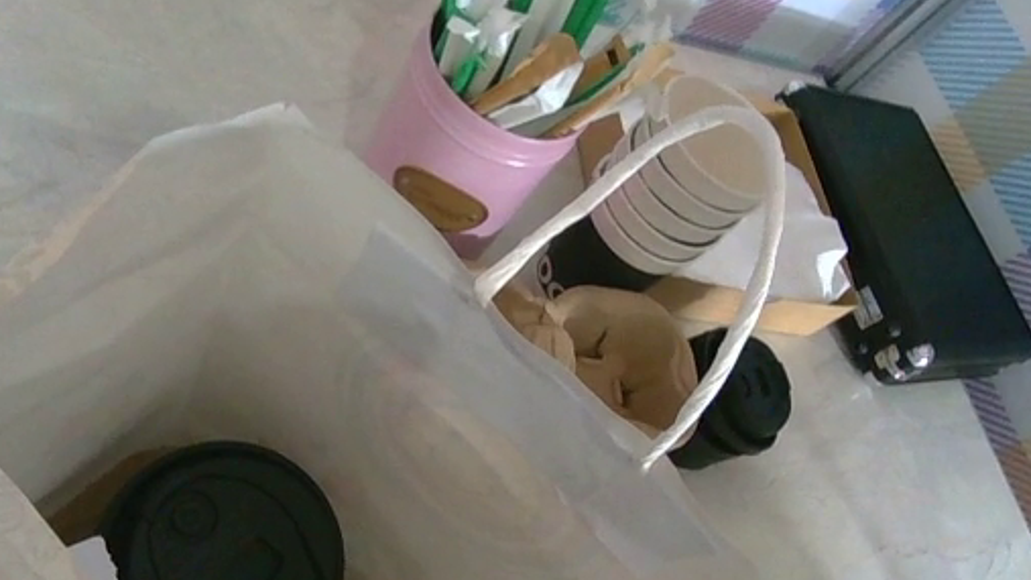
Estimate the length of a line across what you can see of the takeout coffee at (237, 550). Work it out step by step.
Actual size ≈ 8.4 cm
Edges: (101, 522), (342, 573)
Size in the image = √((342 - 101)² + (573 - 522)²) = 246 px
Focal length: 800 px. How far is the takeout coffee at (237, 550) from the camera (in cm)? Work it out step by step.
Depth = focal length · actual size / size in the image = 800 · 8.4 / 246 = 27.3 cm
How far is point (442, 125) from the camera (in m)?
0.41
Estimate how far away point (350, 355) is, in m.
0.27
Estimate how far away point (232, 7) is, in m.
0.56
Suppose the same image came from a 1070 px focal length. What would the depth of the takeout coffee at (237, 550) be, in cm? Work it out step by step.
Depth = focal length · actual size / size in the image = 1070 · 8.4 / 246 = 36.5 cm
